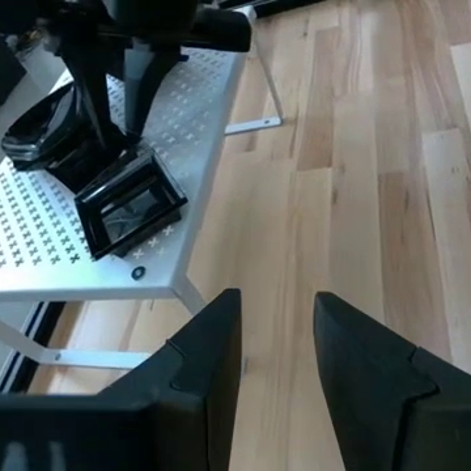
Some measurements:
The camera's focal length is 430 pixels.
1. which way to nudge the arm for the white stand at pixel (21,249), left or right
Left.
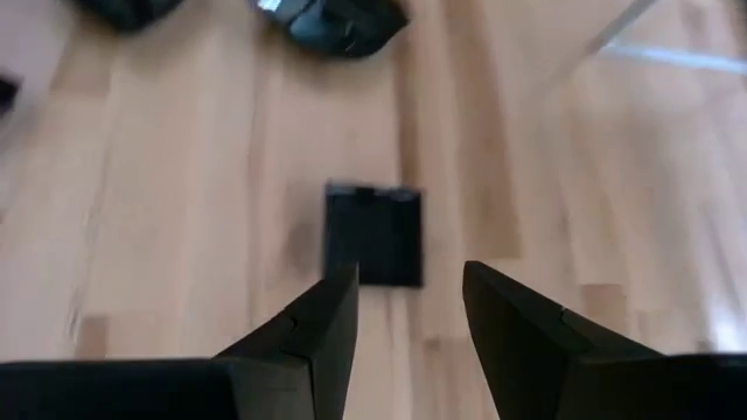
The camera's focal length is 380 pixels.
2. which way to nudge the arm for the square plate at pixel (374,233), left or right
Left.
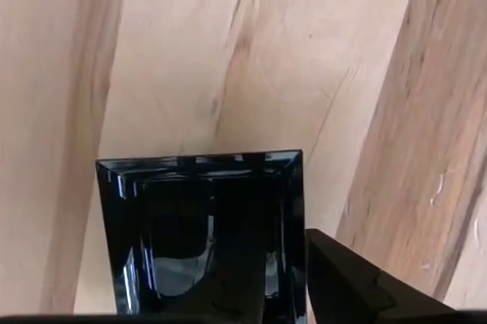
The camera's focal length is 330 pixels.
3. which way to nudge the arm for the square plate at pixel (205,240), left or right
Left.
